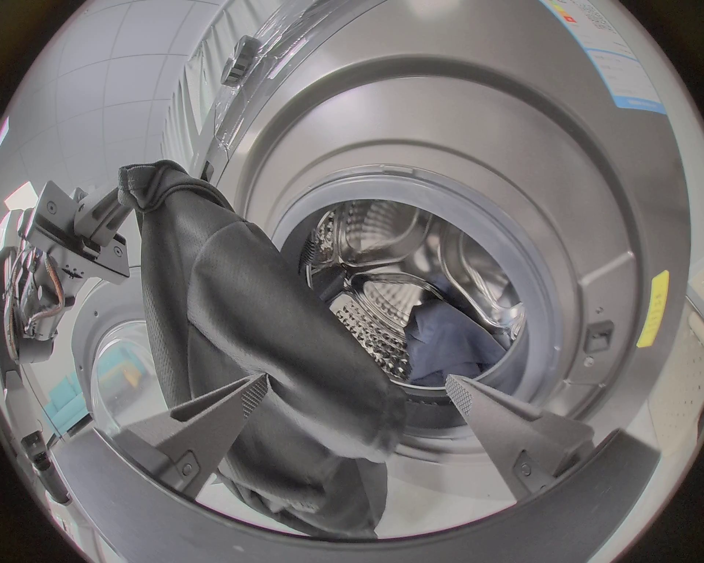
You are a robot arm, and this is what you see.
**distance from camera to point (266, 139)?
A: 14.2 cm
B: 26.7 cm**
A

**Tell me if point (434, 305) is farther away than the navy garment at pixel (447, 345).
A: Yes
B: No**
A

**Point (293, 133) or point (475, 173): which one is nearer the camera?
A: point (293, 133)
B: point (475, 173)**
B

**How far is point (462, 256) from where the picture was taken?
A: 17.3 cm
B: 35.7 cm**
B

**Along the viewing direction, how far away is point (469, 412)?
A: 3.4 cm
B: 6.9 cm**
B

**Please verify whether the lens is less than 100 cm from point (348, 288).
A: No
B: Yes**
B

